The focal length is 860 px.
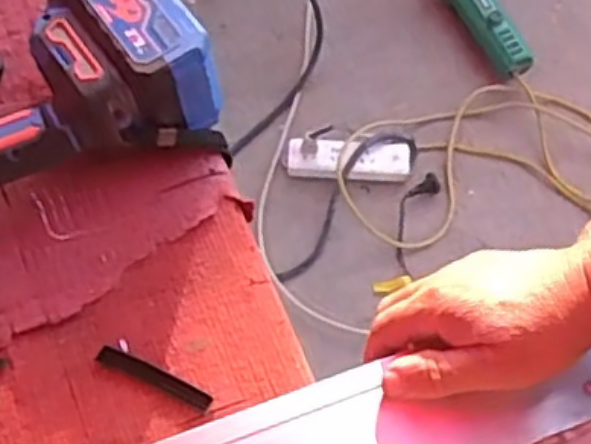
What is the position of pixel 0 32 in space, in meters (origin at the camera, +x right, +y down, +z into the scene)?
(-0.198, -0.127, 0.601)

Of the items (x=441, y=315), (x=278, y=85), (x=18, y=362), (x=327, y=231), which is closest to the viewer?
(x=441, y=315)

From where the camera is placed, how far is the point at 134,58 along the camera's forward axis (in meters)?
0.50

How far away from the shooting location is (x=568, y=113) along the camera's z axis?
1.43 m

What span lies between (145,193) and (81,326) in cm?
9.1

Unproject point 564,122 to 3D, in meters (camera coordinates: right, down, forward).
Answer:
(0.440, -0.162, 1.416)

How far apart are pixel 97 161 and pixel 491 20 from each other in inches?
41.14

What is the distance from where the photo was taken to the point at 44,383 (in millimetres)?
487

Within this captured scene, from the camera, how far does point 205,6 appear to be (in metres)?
1.51

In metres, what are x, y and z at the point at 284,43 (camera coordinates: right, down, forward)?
(-0.017, -0.302, 1.500)

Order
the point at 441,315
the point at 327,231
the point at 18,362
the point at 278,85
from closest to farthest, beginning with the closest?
the point at 441,315 → the point at 18,362 → the point at 327,231 → the point at 278,85

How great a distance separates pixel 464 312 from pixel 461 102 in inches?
41.19

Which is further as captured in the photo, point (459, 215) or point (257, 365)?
point (459, 215)

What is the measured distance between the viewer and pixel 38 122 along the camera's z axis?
1.655ft

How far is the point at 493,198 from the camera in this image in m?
1.36

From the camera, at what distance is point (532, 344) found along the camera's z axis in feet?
1.39

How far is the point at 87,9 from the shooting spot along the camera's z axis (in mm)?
514

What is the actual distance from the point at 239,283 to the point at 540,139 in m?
1.00

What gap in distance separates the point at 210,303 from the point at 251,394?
0.06 meters

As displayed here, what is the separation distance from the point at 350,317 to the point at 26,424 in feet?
2.64

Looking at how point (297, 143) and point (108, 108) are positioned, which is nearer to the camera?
point (108, 108)

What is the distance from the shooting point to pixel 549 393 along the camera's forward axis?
45.6 cm

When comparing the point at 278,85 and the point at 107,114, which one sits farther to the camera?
the point at 278,85
